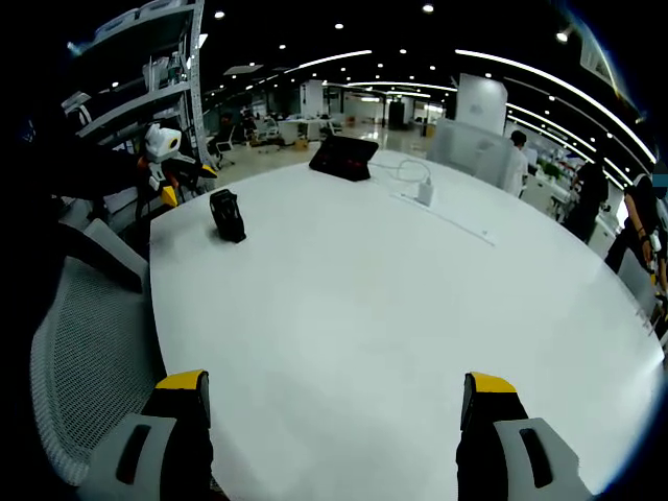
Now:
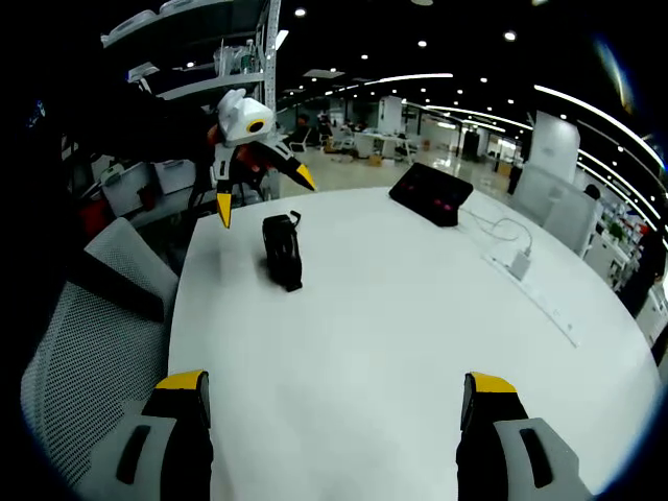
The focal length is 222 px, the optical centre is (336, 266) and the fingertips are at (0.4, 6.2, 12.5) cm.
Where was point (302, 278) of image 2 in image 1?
[245, 231]
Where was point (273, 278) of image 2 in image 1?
[223, 237]
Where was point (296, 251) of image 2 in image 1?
[238, 212]
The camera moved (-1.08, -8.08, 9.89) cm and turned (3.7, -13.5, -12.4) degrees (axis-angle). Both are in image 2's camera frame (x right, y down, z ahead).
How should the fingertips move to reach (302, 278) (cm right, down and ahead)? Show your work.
In image 1: (245, 231)
Lens distortion: too large to triangulate
Estimated depth ~ 33.0 cm
Right of the camera = (x - centre x) * depth / focal length = (302 - 336) * 33.0 / 222 = -5.1 cm
Down from the camera = (y - centre y) * depth / focal length = (278 - 266) * 33.0 / 222 = 1.8 cm
Offset = (right, down, depth) - fingertips = (-5.1, 1.8, 33.0) - (0.4, 6.2, 12.5) = (-5.5, -4.4, 20.5) cm
Is that point where the fingertips would close? no
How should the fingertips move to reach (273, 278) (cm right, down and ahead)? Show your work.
In image 1: (223, 237)
Lens distortion: too large to triangulate
Estimated depth ~ 33.0 cm
Right of the camera ~ -9.6 cm
Down from the camera ~ 1.8 cm
Offset = (right, down, depth) - fingertips = (-9.6, 1.8, 33.0) - (0.4, 6.2, 12.5) = (-10.0, -4.4, 20.5) cm
Is that point where the fingertips would close? no
